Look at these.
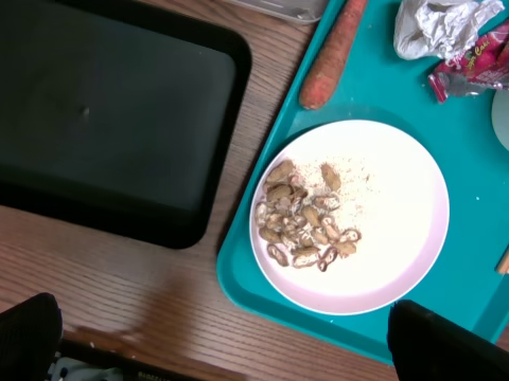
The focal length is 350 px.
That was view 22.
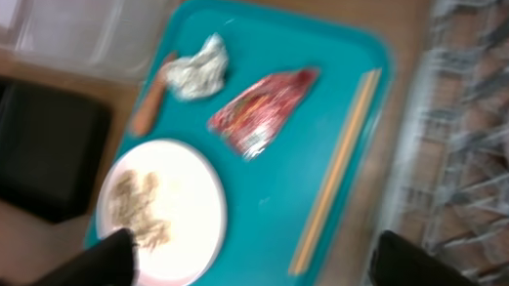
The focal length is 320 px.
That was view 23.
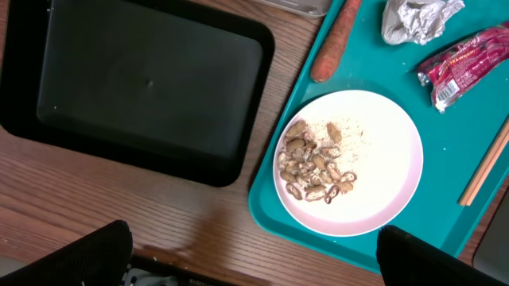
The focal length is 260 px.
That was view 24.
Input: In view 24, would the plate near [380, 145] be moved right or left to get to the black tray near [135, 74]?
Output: left
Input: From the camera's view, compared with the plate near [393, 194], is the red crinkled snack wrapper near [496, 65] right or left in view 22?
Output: right
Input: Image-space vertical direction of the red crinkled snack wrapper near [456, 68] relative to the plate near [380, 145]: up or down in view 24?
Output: up
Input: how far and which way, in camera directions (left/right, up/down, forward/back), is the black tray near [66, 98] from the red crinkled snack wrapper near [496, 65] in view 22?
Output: 37.3 centimeters to the left, 2.5 centimeters down, 1.6 centimeters forward
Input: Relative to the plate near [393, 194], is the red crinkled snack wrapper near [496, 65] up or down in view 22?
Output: up
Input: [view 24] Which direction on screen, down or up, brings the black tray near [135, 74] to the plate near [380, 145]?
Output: down
